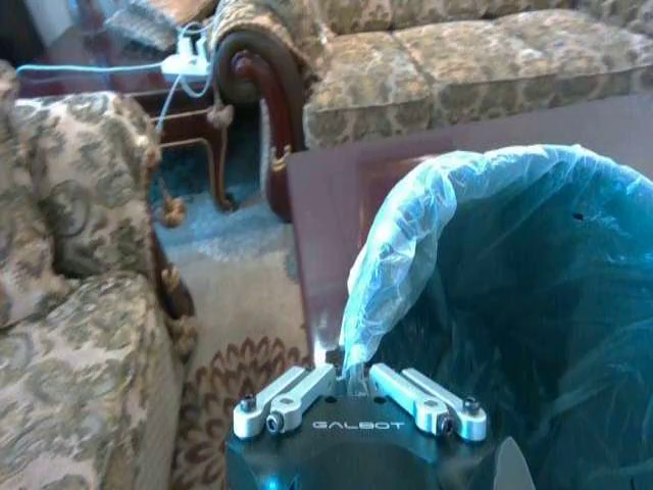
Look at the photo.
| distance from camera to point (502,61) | 1.39 meters |
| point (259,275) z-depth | 1.40 meters |
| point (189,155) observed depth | 1.49 meters |
